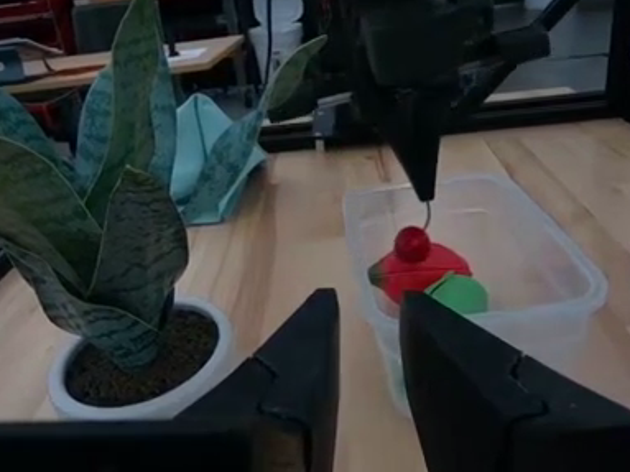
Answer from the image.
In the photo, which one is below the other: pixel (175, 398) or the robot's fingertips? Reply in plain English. Pixel (175, 398) appears below the robot's fingertips in the photo.
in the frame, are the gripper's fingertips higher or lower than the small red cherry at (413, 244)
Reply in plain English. In the frame, the gripper's fingertips appear lower than the small red cherry at (413, 244).
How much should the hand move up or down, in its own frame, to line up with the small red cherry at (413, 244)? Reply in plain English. The TCP, moving up or down in the gripper's own frame to center on the small red cherry at (413, 244), needs to go 8.6cm down.
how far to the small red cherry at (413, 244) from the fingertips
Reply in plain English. The gap from the gripper tips to the small red cherry at (413, 244) is around 27.8cm.
